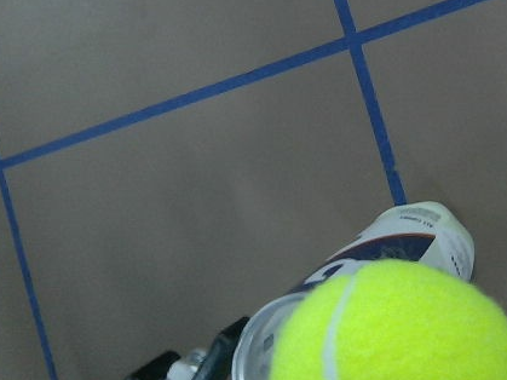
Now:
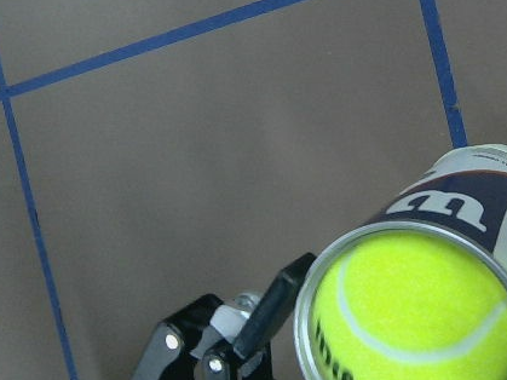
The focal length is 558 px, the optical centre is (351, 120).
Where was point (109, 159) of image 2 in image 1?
[94, 223]
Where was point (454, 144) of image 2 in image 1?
[395, 202]
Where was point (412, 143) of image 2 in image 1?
[358, 202]
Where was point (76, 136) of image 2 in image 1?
[65, 203]
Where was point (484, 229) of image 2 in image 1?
hidden
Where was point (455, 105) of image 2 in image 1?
[393, 168]
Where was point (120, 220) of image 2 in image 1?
[106, 279]
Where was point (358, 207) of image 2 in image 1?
[315, 260]
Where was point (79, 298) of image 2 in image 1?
[70, 352]
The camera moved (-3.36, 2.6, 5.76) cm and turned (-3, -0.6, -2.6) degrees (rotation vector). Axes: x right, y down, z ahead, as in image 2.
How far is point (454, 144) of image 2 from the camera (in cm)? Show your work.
Match in image 1: (395, 202)
Lens distortion: small
Without the rotation = (395, 202) rotated by (3, 0.6, 2.6) degrees = (397, 174)
Shift in x = 397 − 454 = -57 px
Pixels from centre = 397 − 351 = 46 px
Depth = (focal length × move right − pixels from centre × move ahead) ÷ shift = (558 × (-3.36) − 46 × 5.76) ÷ (-57) = (-1874.88 − 264.96) ÷ (-57) = -2139.84 ÷ (-57) = 37.5 cm
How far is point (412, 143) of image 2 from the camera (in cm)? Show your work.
Match in image 1: (358, 202)
Lens distortion: small
Without the rotation = (358, 202) rotated by (3, 0.6, 2.6) degrees = (361, 173)
Shift in x = 361 − 412 = -51 px
Pixels from centre = 361 − 351 = 10 px
Depth = (focal length × move right − pixels from centre × move ahead) ÷ shift = (558 × (-3.36) − 10 × 5.76) ÷ (-51) = (-1874.88 − 57.6) ÷ (-51) = -1932.48 ÷ (-51) = 37.9 cm
